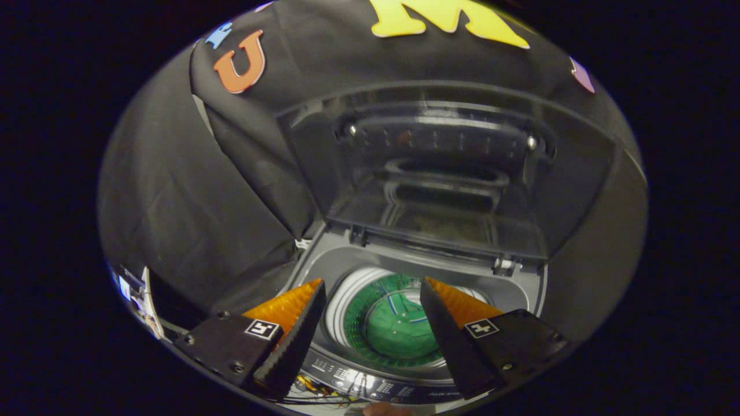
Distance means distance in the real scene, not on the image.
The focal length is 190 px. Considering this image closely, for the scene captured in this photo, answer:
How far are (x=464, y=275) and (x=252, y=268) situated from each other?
119.6 centimetres

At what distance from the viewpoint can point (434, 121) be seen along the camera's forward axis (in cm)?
11.9

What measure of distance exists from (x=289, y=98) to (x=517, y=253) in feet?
2.28

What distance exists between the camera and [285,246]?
1.05 meters

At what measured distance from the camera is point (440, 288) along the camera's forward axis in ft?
0.40

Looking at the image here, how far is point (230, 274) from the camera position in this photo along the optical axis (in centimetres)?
82.5

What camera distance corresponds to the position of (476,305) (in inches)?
3.62

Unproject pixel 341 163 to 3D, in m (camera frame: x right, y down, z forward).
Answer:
(-0.037, -0.058, 0.193)

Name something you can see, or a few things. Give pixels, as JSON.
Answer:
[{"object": "washing machine", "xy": [523, 289]}, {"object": "control panel", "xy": [370, 383]}, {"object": "drum", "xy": [352, 300]}, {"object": "lid", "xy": [439, 173]}]

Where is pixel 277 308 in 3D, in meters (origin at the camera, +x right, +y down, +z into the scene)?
(-0.061, 0.070, 0.088)

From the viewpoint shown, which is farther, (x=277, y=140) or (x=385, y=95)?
(x=277, y=140)

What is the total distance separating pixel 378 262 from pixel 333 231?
102 millimetres

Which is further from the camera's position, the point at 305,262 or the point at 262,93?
the point at 262,93

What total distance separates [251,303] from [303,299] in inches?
50.99

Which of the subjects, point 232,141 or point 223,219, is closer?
point 232,141

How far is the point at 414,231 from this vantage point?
235mm

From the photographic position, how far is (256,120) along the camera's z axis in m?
0.53

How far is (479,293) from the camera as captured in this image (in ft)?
0.75
